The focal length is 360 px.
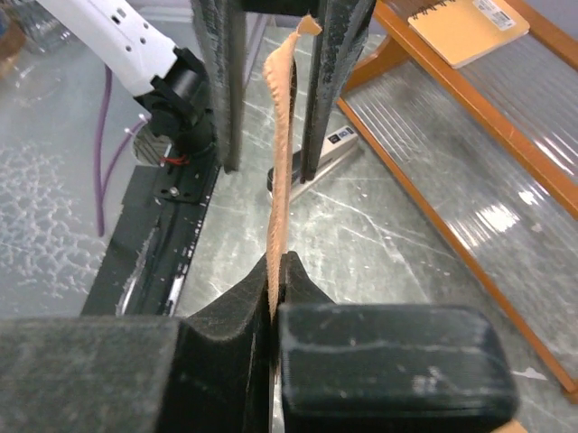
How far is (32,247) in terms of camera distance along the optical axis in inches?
19.27

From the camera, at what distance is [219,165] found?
525 mm

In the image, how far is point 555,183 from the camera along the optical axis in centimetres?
30.4

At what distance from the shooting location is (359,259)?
452mm

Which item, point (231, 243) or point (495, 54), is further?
point (231, 243)

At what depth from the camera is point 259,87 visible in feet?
1.908

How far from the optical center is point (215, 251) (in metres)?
0.471

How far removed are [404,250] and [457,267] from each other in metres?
0.067

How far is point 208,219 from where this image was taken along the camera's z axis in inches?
19.28

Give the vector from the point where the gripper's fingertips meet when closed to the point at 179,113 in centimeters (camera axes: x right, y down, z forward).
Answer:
(-13.3, -13.5, 26.5)

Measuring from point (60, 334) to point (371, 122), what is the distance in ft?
1.775

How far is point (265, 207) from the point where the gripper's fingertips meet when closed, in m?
0.344

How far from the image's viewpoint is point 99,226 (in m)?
0.492

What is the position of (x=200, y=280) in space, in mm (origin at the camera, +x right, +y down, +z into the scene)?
(-123, 85, 456)

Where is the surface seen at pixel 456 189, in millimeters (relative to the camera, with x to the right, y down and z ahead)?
(218, -33, 480)

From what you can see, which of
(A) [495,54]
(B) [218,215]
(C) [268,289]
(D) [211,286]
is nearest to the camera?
(C) [268,289]

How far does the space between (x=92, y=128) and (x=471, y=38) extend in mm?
551

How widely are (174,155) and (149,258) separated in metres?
0.158

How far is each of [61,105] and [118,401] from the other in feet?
2.319

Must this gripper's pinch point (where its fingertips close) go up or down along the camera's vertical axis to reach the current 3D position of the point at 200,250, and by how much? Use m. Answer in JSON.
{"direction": "down", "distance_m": 0.032}

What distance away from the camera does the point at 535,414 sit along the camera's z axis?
37.1 centimetres

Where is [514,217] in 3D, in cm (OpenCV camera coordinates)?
(28.4, 0.5, 45.8)

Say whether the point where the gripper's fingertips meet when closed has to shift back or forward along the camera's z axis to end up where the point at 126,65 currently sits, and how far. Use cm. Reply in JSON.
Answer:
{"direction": "forward", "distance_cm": 21.7}

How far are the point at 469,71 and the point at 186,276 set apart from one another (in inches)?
15.99

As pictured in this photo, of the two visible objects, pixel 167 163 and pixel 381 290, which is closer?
pixel 381 290

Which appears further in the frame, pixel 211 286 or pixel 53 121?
pixel 53 121

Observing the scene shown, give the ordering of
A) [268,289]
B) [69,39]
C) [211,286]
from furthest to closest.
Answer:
[69,39] > [211,286] > [268,289]
